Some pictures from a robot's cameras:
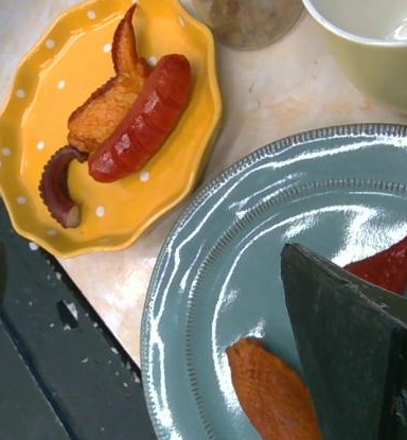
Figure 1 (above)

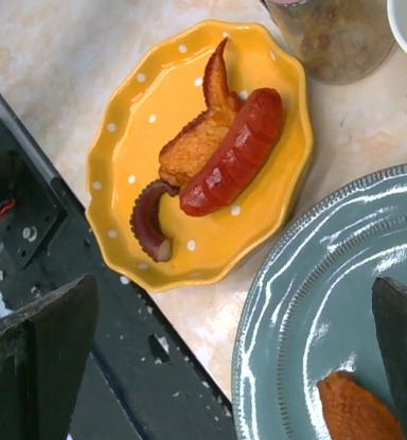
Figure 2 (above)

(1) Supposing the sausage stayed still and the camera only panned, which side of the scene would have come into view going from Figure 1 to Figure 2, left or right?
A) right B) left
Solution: B
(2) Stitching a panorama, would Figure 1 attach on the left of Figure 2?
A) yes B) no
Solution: B
